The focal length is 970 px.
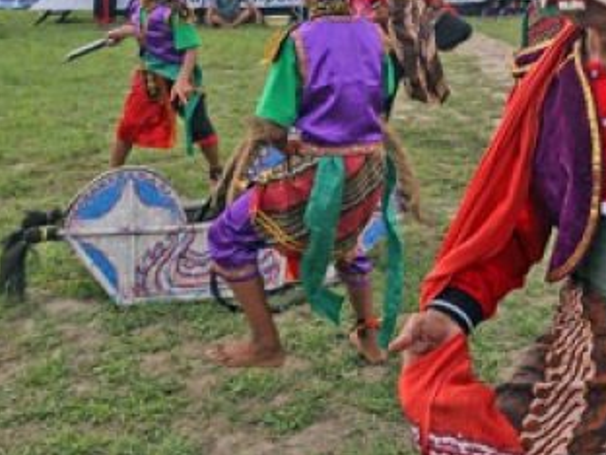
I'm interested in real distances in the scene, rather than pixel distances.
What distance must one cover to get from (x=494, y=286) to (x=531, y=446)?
16.3 inches

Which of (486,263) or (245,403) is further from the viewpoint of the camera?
(245,403)

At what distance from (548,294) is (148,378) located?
234 centimetres

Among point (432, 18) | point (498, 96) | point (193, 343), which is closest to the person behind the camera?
point (193, 343)

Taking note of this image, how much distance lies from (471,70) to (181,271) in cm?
934

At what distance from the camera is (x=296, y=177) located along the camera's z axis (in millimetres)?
4563

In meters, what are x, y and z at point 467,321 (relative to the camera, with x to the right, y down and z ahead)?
(0.42, 0.24, 2.44)

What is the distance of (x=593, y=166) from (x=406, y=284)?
374cm

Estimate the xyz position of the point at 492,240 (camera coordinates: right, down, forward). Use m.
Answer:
(0.49, 0.03, 2.46)

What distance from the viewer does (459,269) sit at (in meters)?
2.47

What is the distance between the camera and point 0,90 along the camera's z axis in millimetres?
12584

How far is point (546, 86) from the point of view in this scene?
97.1 inches

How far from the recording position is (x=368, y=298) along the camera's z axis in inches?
197

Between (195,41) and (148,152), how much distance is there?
2.92 metres

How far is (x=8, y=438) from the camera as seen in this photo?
4.43m

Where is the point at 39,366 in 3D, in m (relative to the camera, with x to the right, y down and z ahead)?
(-1.26, 0.67, 5.05)

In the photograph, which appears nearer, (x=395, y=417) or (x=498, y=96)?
(x=395, y=417)

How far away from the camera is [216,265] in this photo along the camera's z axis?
4716mm

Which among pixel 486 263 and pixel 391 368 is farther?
pixel 391 368

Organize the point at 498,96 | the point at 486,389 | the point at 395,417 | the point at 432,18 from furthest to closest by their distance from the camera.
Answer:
the point at 498,96, the point at 432,18, the point at 395,417, the point at 486,389

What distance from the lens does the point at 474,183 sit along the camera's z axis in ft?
8.15

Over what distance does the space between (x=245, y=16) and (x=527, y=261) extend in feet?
59.8

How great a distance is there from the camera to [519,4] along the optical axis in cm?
2314
